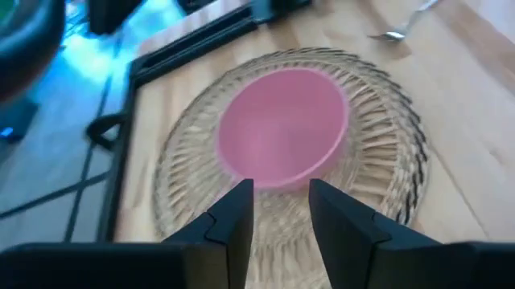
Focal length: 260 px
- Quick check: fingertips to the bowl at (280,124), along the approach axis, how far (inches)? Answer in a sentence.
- In the gripper's forward direction, the gap from the tips to the bowl at (280,124) measures 9.6 inches.
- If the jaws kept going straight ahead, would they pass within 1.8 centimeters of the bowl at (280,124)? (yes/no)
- no
